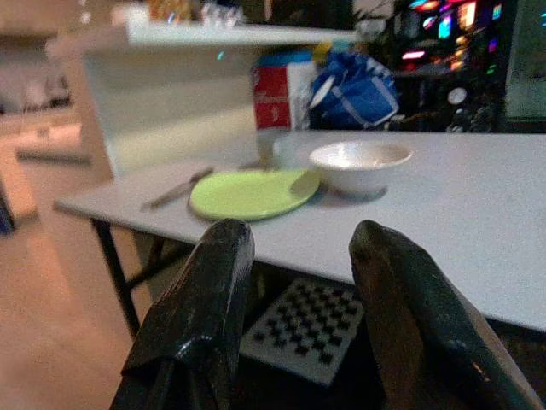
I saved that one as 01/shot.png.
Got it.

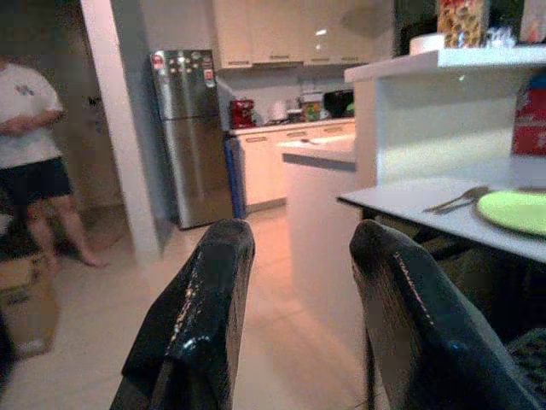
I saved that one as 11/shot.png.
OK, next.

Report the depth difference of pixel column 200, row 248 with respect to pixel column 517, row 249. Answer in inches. -15.9
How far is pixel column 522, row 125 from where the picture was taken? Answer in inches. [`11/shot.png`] 42.4
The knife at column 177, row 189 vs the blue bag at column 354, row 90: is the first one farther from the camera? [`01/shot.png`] no
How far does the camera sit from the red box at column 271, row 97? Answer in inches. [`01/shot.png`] 44.5
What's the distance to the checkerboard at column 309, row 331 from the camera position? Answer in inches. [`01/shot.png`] 33.5
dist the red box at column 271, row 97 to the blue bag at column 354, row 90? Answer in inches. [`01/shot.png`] 10.3
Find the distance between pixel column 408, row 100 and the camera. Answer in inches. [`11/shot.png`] 35.7
